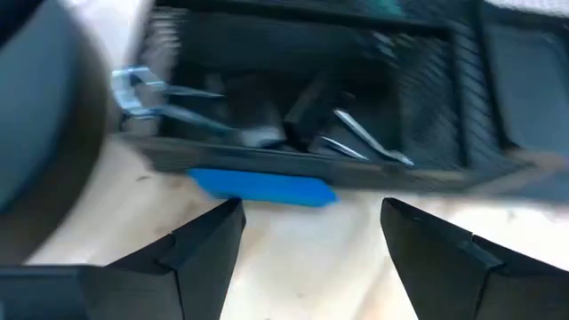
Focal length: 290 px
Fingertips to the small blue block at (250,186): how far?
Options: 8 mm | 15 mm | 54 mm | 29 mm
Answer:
29 mm
